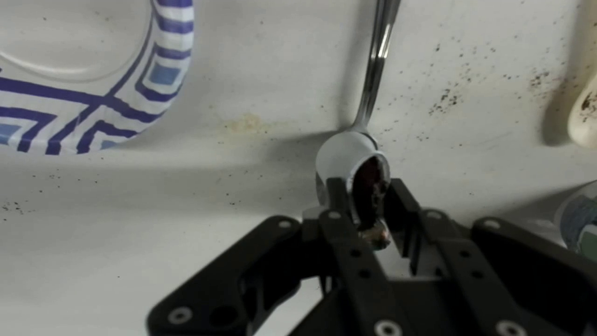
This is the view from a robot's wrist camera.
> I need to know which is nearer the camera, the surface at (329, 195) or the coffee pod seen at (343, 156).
The surface at (329, 195)
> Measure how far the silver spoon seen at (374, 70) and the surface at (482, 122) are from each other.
Roughly 73 millimeters
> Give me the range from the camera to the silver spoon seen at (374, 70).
Roughly 176 millimeters
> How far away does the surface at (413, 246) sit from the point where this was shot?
Roughly 131 millimeters
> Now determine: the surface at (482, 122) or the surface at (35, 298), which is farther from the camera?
The surface at (35, 298)
